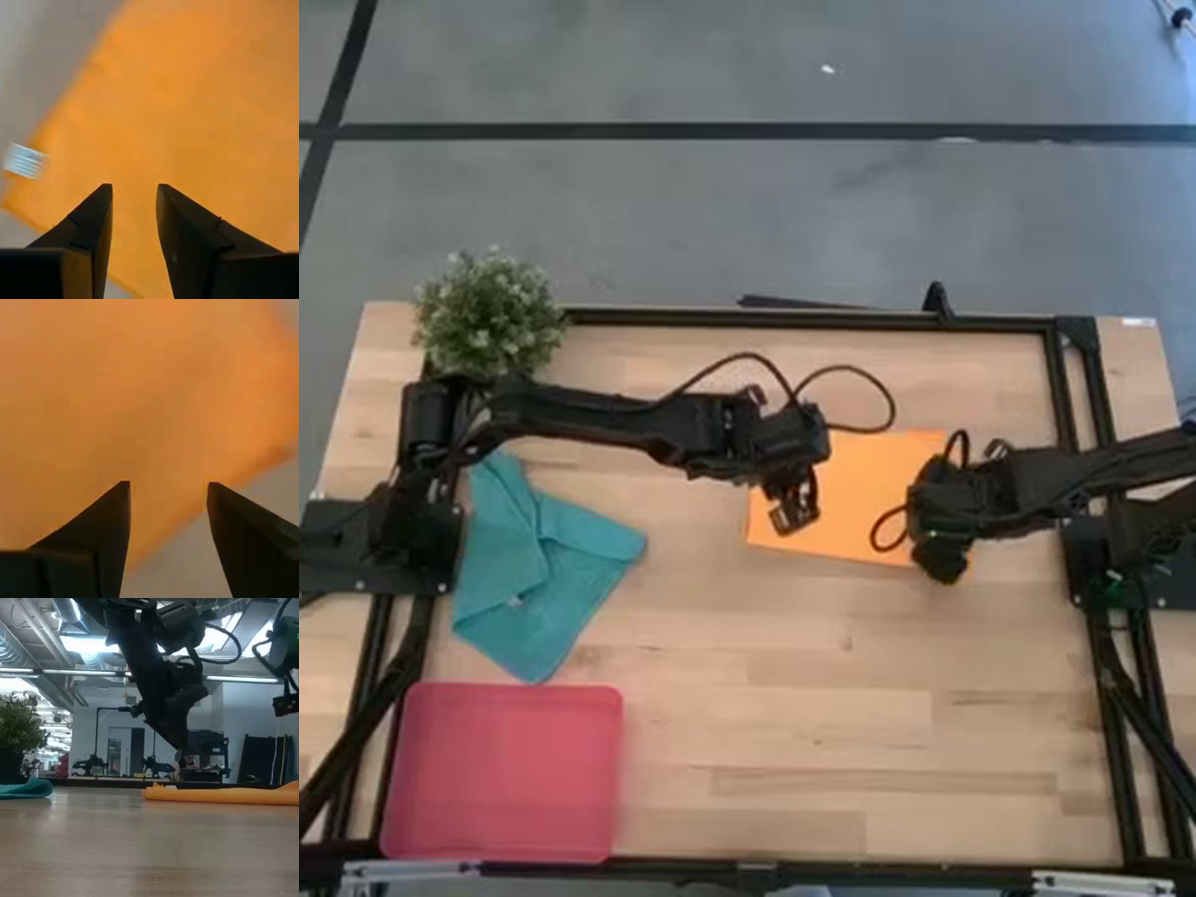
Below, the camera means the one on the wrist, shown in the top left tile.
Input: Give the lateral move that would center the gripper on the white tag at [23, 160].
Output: 7.9 centimeters left
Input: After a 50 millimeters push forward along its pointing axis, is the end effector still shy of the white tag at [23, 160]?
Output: yep
